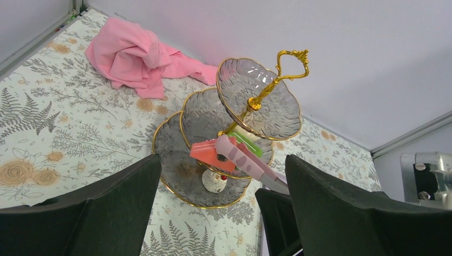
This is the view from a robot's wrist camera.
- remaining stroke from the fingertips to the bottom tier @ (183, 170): 170mm
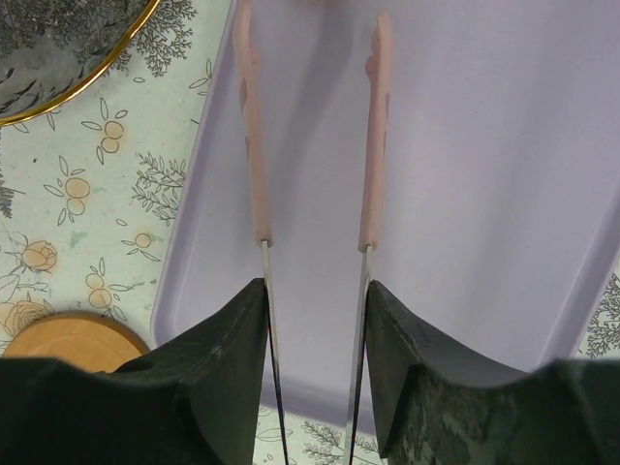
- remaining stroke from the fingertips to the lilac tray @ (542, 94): 107mm
